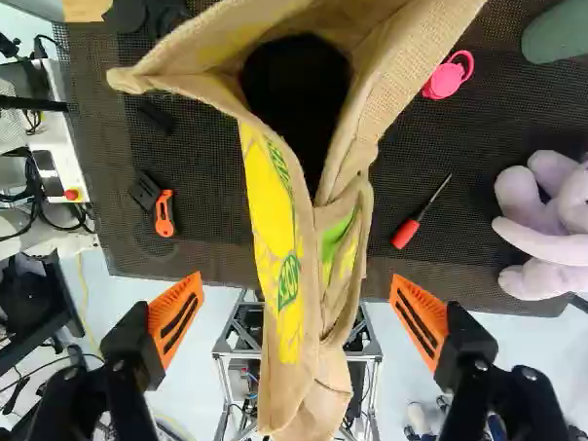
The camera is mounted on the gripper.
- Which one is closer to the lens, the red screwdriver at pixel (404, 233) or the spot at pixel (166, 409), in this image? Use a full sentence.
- Looking at the red screwdriver at pixel (404, 233) and the spot at pixel (166, 409), the camera sits closer to the red screwdriver at pixel (404, 233).
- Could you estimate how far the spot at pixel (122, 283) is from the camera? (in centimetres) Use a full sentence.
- The spot at pixel (122, 283) has a depth from the camera of 135.3 cm.
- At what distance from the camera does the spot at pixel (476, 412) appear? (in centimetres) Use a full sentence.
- Along the camera's viewing axis, the spot at pixel (476, 412) is 8.2 cm out.
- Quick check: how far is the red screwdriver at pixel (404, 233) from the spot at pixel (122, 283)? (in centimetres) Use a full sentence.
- Measured in 3D, the distance from the red screwdriver at pixel (404, 233) to the spot at pixel (122, 283) is 155.7 cm.
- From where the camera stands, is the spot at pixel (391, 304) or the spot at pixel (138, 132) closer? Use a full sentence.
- Between the spot at pixel (391, 304) and the spot at pixel (138, 132), the one that comes first in depth is the spot at pixel (391, 304).
